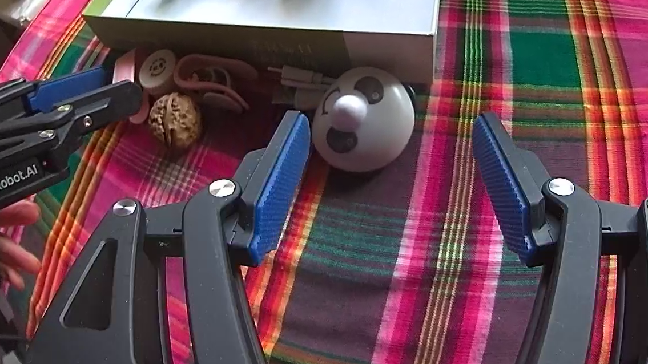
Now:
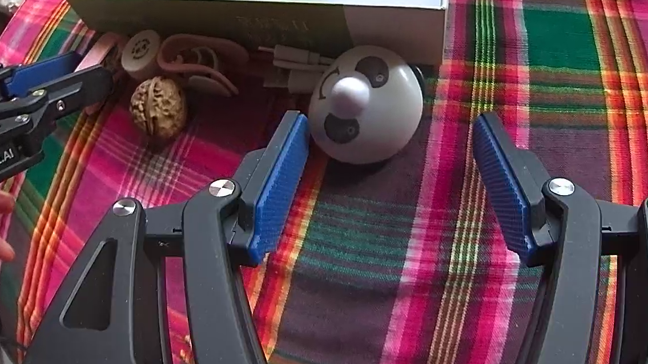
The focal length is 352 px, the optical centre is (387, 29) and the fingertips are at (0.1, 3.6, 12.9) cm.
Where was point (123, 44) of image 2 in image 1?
[141, 62]
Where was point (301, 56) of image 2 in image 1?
[305, 76]
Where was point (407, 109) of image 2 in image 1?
[400, 123]
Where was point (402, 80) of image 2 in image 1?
[396, 97]
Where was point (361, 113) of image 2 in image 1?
[359, 127]
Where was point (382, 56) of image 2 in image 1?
[378, 76]
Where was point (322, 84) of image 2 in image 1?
[324, 101]
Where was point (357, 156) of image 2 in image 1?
[355, 165]
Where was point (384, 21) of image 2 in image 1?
[380, 46]
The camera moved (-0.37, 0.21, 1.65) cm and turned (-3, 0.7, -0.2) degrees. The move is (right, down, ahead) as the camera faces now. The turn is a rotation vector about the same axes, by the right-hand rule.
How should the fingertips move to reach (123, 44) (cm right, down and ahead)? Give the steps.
Same point in image 1: (141, 62)
Lens distortion: too large to triangulate
Depth by eye ≈ 15.0 cm
Right of the camera ≈ -14.2 cm
Down from the camera ≈ 0.8 cm
From the fingertips = (right, down, depth) - fingertips = (-14.2, 0.8, 15.0) - (0.1, 3.6, 12.9) = (-14.3, -2.8, 2.1) cm
If I closed now, would that point be between the fingertips? no
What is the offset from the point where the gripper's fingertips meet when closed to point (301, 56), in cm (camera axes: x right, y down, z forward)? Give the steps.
Same point in image 1: (305, 76)
Lens distortion: small
Corrected for the turn = (305, 76) rotated by (3, -0.7, 0.2) degrees = (301, 57)
Disparity in y = 57 - 56 = 1 px, too small to triangulate
Depth by eye ≈ 14.1 cm
Right of the camera = (x - centre x) × depth / focal length = (301 - 387) × 14.1 / 352 = -3.4 cm
Down from the camera = (y - centre y) × depth / focal length = (56 - 29) × 14.1 / 352 = 1.1 cm
From the fingertips = (right, down, depth) - fingertips = (-3.4, 1.1, 14.1) - (0.1, 3.6, 12.9) = (-3.5, -2.5, 1.2) cm
If I closed now, would that point be between the fingertips? no
